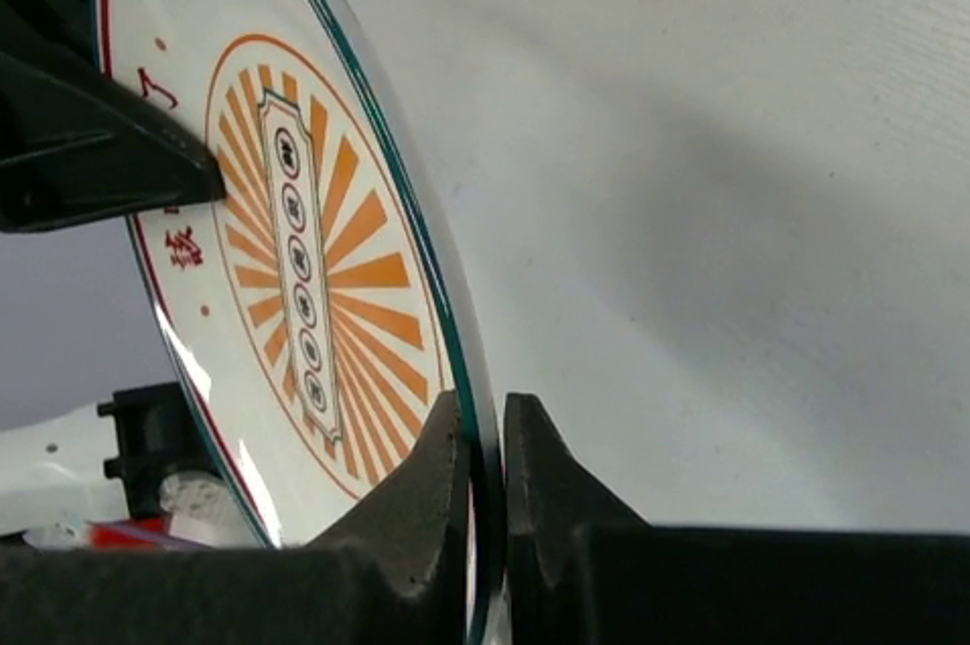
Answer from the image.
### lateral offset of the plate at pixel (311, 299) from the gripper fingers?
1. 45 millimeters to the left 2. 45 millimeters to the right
1

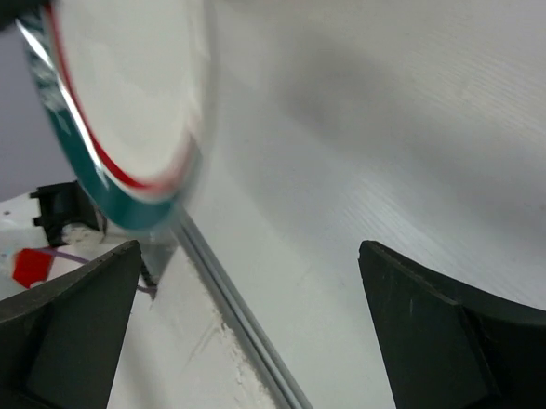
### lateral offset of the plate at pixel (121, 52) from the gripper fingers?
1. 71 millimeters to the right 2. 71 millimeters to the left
2

